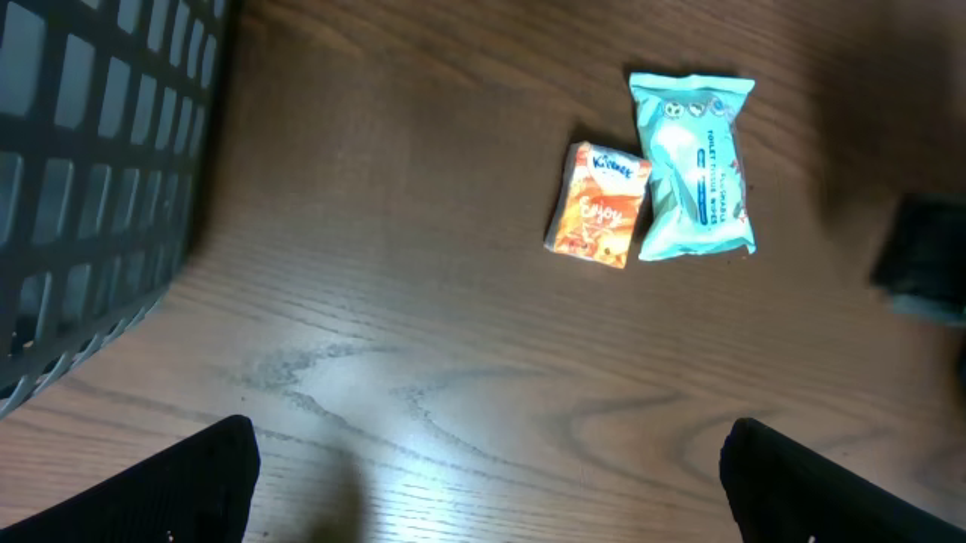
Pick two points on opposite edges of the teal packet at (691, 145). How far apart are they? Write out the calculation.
Actual size ≈ 11.8 cm
Edge pixels: (691, 75), (693, 253)
Size in the image = sqrt((693 - 691)^2 + (253 - 75)^2) = 178 px
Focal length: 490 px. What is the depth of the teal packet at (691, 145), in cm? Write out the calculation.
Depth = focal length * actual size / size in the image = 490 * 11.8 / 178 = 32.5 cm
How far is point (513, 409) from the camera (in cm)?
35.4
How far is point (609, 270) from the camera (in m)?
0.352
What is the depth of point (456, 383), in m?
0.345
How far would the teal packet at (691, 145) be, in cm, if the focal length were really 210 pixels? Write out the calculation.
Depth = focal length * actual size / size in the image = 210 * 11.8 / 178 = 13.9 cm
